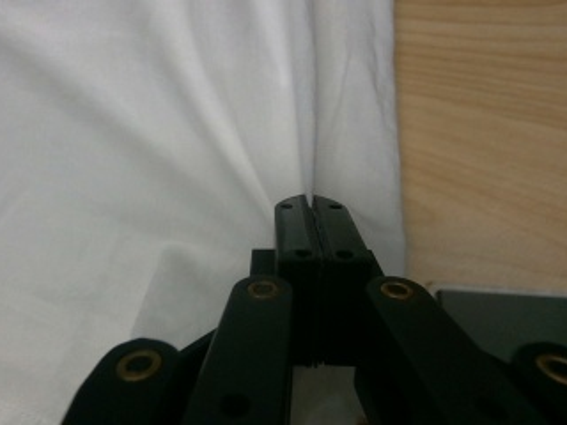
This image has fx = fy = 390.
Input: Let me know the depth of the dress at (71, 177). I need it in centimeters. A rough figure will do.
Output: 16 centimeters
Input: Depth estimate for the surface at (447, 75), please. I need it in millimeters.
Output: 155 millimeters
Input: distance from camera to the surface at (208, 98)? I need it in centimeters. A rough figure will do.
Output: 16 centimeters
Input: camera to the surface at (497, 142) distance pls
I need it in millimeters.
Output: 144 millimeters
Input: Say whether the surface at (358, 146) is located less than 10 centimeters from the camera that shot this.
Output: No
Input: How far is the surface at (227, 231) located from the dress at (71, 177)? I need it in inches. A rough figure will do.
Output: 3 inches
